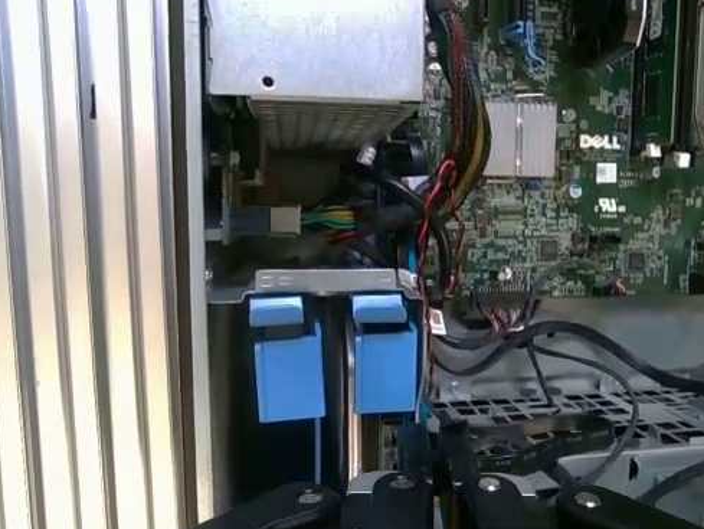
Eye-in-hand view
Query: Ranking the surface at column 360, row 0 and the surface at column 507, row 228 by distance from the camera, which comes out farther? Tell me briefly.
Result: That would be the surface at column 507, row 228.
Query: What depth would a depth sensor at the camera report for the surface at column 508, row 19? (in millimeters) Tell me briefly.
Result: The camera is 312mm from the surface at column 508, row 19.
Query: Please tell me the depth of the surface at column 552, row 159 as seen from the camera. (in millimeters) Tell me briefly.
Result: The surface at column 552, row 159 sits about 316mm away.
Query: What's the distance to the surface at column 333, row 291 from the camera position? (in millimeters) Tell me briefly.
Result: Maybe 181mm.
